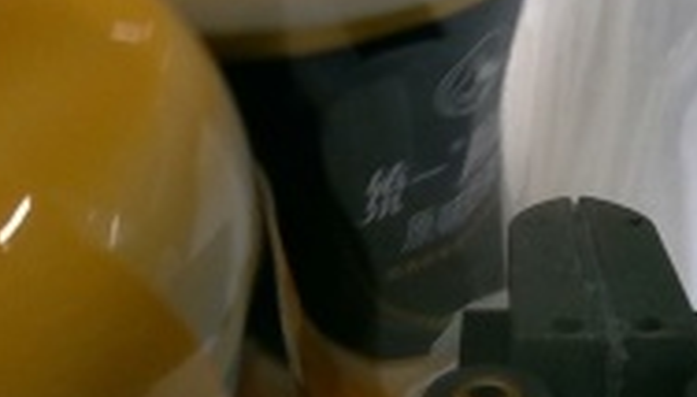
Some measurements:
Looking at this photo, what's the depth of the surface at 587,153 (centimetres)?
21.5 cm
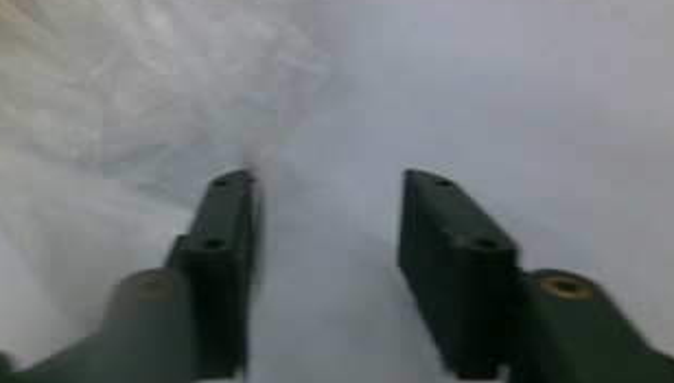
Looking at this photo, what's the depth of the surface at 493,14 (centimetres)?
17.6 cm
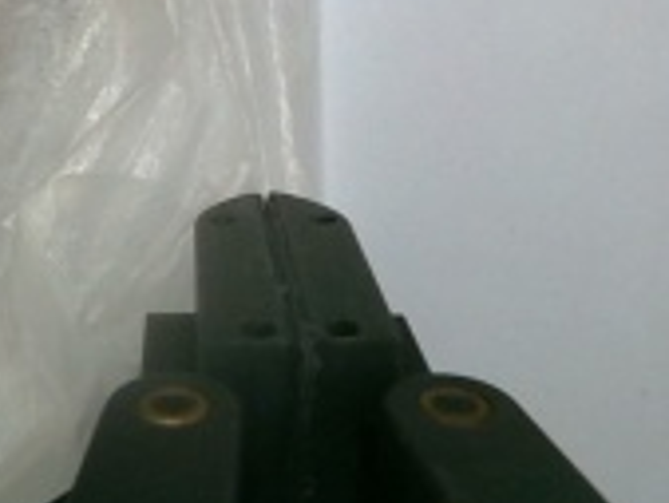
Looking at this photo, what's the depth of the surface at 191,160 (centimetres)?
11.0 cm
